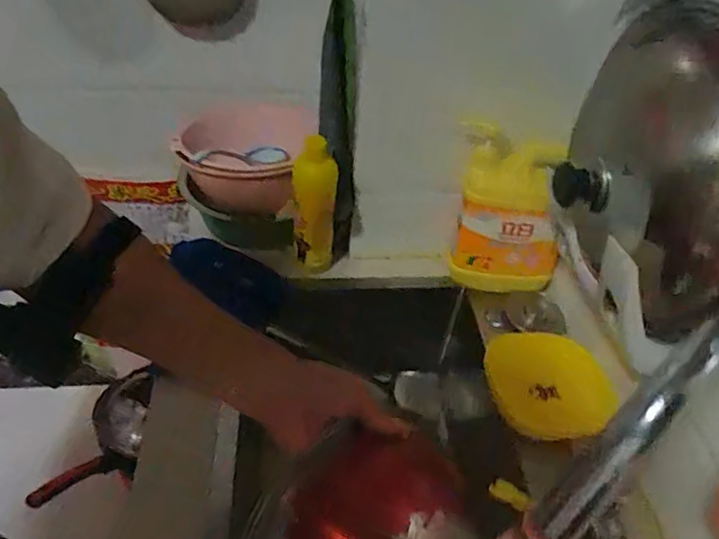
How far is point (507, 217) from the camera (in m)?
0.700
